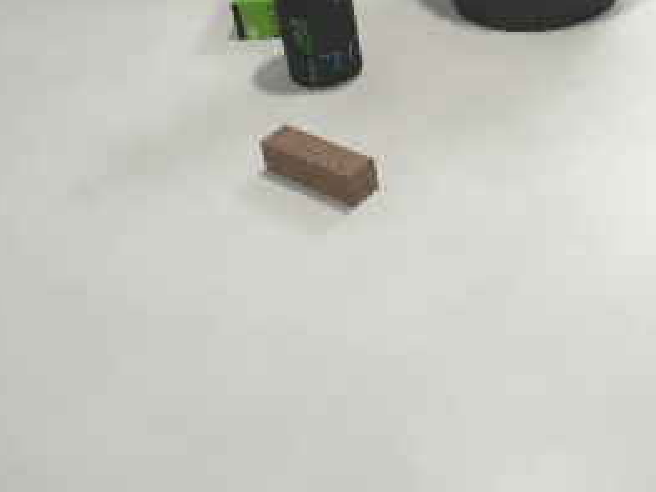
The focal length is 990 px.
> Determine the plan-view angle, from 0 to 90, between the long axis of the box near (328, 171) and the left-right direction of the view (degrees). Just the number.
43
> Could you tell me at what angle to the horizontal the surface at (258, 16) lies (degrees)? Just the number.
88
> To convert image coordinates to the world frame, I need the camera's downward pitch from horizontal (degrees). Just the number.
39
